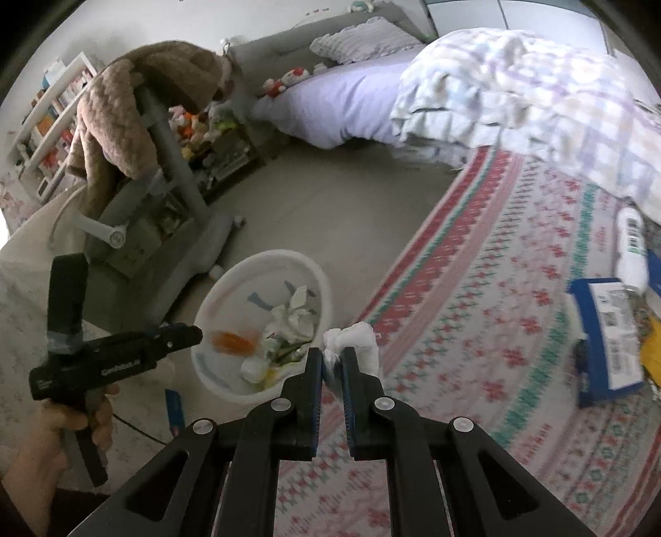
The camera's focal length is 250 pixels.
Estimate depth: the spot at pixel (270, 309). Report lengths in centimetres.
38.2

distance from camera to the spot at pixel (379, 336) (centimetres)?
18.7

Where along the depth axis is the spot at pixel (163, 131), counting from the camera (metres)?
0.628

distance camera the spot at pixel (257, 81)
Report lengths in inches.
39.8

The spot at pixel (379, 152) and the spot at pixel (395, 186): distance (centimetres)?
29.7

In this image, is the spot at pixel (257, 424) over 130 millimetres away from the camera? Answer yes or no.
no

